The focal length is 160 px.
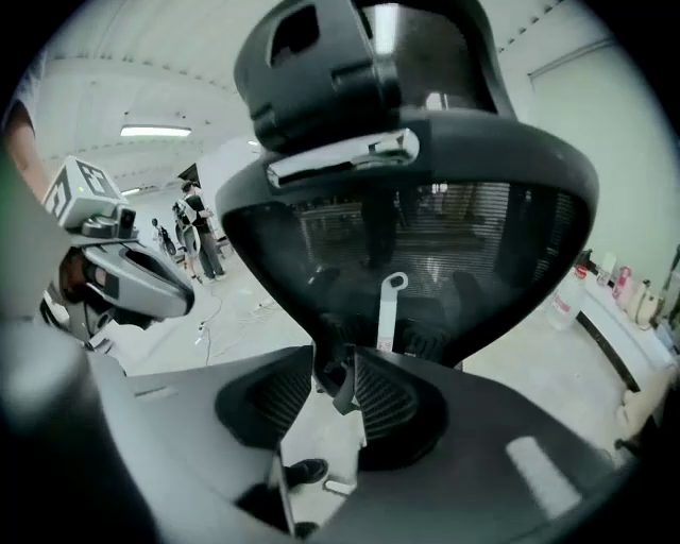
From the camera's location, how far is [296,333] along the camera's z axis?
127.2 centimetres

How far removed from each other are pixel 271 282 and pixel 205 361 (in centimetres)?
148.3

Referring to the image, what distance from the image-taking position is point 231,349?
1167 mm

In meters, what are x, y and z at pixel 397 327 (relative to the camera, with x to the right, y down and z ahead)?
(0.122, 0.123, 0.300)

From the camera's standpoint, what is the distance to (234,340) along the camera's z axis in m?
1.250

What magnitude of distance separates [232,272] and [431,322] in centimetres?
310.9

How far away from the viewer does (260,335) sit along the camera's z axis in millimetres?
1287

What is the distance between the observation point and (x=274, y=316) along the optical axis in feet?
4.894

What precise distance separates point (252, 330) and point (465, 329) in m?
1.582

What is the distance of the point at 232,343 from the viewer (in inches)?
47.99

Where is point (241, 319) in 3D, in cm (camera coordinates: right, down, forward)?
(-100.3, 55.2, 149.7)

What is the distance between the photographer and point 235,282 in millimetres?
2255

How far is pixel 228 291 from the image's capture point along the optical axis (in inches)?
79.53

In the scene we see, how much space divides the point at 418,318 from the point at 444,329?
6.7 cm

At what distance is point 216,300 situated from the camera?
187.4cm

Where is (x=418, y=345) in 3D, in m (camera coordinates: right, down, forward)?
(0.178, 0.174, 0.310)
